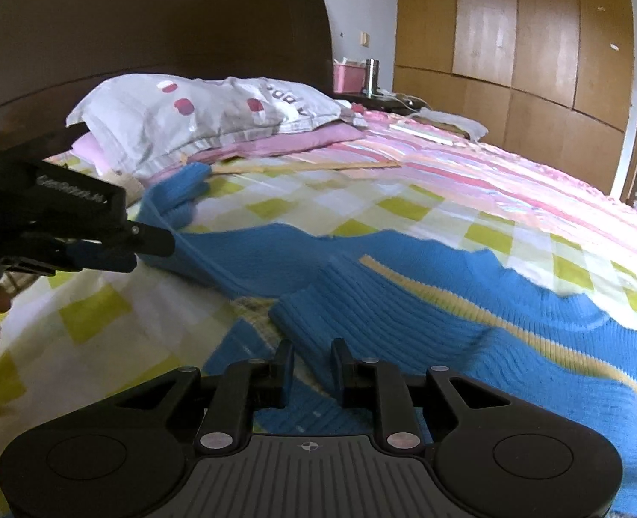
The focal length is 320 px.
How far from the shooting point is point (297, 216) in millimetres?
331

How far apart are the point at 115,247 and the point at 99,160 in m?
0.361

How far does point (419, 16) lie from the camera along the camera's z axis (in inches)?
64.16

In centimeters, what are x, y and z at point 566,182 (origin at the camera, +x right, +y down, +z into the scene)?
(72.8, -23.1, 70.8)

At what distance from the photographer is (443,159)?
0.675 meters

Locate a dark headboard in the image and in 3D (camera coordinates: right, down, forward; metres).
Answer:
(139,29), at (-0.468, -0.617, 0.583)

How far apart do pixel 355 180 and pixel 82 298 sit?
40.0 centimetres

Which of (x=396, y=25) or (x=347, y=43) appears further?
(x=396, y=25)

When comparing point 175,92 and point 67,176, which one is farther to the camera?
point 175,92

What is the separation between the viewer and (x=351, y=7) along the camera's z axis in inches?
53.50

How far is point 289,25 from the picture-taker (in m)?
0.980

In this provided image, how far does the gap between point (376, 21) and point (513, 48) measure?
2.885 feet

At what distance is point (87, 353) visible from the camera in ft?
0.555

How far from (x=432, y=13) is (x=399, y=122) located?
53.70 inches

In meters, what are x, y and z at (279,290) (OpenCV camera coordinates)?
(-0.026, 0.021, 0.208)

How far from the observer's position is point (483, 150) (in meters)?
0.894

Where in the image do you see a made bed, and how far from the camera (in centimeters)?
(353, 196), 39.2 centimeters

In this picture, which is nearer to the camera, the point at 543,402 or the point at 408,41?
the point at 543,402

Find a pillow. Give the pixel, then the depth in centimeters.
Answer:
(207,107), 48.1 centimeters

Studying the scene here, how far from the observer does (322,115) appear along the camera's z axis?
70.1 centimetres
